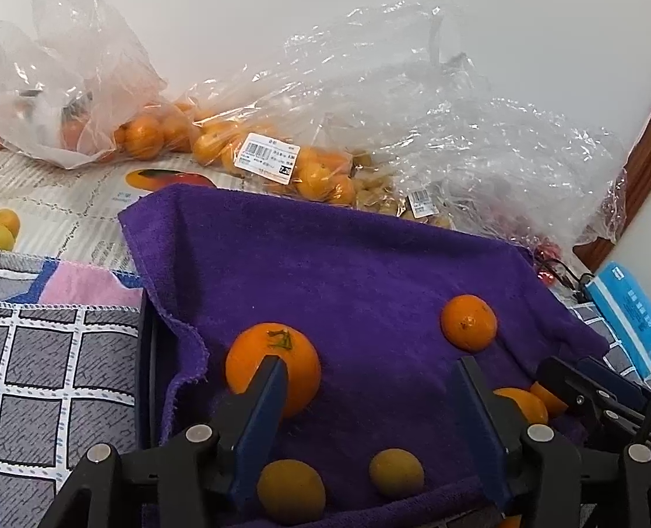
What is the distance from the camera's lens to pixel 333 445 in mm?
152

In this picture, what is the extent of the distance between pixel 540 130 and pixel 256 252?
0.913 feet

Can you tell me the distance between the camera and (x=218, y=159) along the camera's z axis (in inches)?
12.68

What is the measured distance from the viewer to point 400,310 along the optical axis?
24.8 cm

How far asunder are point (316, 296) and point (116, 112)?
0.670 ft

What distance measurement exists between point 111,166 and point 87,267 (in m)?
0.13

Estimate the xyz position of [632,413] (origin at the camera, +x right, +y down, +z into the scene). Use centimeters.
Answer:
(14.0, 7.0, 10.9)

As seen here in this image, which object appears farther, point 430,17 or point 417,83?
point 417,83

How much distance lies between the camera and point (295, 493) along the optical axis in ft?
0.36

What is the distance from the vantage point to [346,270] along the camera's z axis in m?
0.26

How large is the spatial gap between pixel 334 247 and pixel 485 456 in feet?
0.69

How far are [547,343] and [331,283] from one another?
0.668 ft

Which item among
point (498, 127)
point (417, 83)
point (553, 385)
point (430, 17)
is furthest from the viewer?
point (417, 83)

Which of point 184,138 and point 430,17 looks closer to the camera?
point 430,17

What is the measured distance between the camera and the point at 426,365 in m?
0.21

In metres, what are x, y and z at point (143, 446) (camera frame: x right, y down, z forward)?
(-0.063, 0.060, 0.098)

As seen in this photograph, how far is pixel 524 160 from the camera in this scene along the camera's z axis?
31.5cm

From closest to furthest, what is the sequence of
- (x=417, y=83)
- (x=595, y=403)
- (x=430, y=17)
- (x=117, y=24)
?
1. (x=595, y=403)
2. (x=117, y=24)
3. (x=430, y=17)
4. (x=417, y=83)

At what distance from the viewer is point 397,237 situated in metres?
0.29

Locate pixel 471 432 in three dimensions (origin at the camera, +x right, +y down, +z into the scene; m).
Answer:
(0.037, 0.044, 0.080)

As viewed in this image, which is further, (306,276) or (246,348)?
(306,276)

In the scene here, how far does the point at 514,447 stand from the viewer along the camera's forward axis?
6.3cm

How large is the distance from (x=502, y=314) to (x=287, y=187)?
223 mm
